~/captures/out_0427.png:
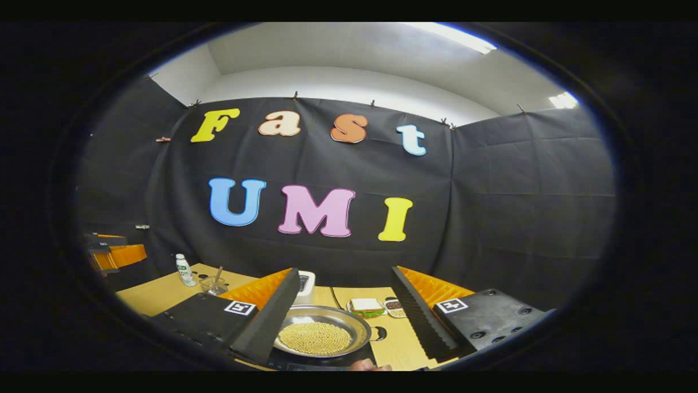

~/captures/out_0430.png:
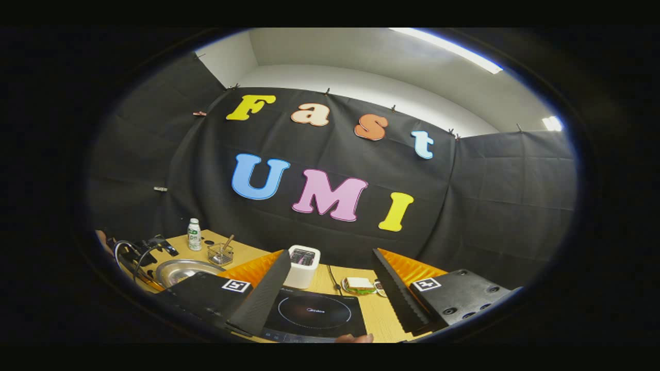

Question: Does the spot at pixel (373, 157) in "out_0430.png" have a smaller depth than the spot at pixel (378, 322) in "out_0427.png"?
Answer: no

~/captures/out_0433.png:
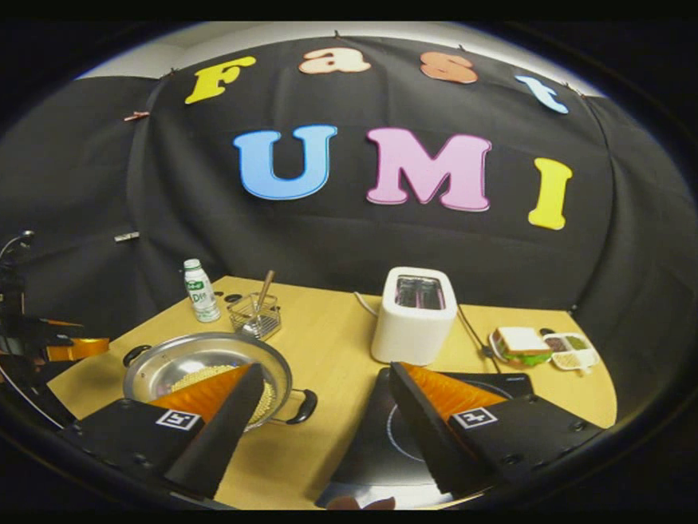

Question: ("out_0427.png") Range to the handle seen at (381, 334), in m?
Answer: 0.353

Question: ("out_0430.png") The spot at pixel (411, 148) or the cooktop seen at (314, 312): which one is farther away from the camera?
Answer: spot at pixel (411, 148)

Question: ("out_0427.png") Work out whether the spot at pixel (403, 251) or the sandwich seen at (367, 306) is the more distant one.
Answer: spot at pixel (403, 251)

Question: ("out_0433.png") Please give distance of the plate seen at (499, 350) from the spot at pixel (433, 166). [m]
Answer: 0.526

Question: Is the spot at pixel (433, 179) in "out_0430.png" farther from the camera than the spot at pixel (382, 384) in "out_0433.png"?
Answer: yes

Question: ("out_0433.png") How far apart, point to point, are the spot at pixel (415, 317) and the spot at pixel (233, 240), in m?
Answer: 0.682

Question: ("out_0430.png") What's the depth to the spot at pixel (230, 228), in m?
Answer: 0.789

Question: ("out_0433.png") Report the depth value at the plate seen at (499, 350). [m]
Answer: 0.365

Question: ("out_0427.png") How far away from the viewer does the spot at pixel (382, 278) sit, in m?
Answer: 0.802

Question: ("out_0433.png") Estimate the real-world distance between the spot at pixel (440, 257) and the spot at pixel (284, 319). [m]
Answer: 0.473

